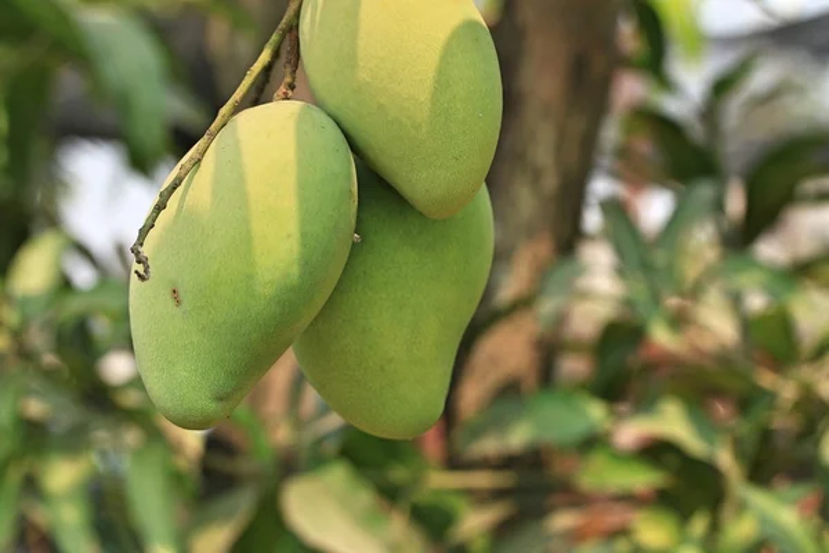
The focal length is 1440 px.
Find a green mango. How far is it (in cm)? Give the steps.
Pixel: (243, 259)
Opposite edges: (166, 416), (315, 107)
Size in pixels = √((315 − 166)² + (416 − 107)²) = 343 px
Actual size ≈ 12.2 cm
Distance from the camera = focal length × actual size ÷ size in pixels = 1440 × 12.2 ÷ 343 = 51.2 cm
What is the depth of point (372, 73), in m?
0.523
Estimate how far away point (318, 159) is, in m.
0.515
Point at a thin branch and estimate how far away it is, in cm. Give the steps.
Pixel: (290, 67)
Opposite edges: (285, 98), (296, 28)
Size in pixels = √((296 − 285)² + (98 − 28)²) = 71 px
Actual size ≈ 2.7 cm
Distance from the camera = focal length × actual size ÷ size in pixels = 1440 × 2.7 ÷ 71 = 54.8 cm
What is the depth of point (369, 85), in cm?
52.5
